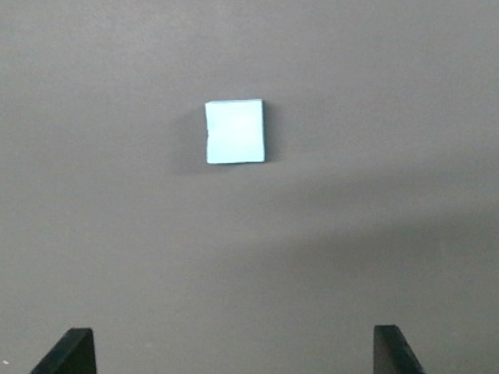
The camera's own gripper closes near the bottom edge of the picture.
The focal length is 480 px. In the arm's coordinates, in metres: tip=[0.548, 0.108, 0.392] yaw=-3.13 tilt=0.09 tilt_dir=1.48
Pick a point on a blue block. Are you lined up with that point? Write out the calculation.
Blue block: pixel (235, 127)
Going straight down, the gripper lands at: (260, 171)
Gap right in the image ≈ -0.023 m
Gap up in the image ≈ 0.055 m
Image right, in the arm's axes = (cos(yaw), sin(yaw)) = (cos(-3.13), sin(-3.13)) = (-1.000, -0.012)
Image up, in the arm's axes = (-sin(yaw), cos(yaw)) = (0.012, -1.000)
Move = gap right * image right + gap up * image up = -0.023 * (-1.000, -0.012) + 0.055 * (0.012, -1.000) = (0.024, -0.055) m
Goal = tip + move = (0.548, 0.108) + (0.024, -0.055) = (0.572, 0.053) m
Length of the move = sqrt(0.024^2 + (-0.055)^2) = 0.060 m
Lined up (within 0.02 m)? 0.060 >= 0.02, so no
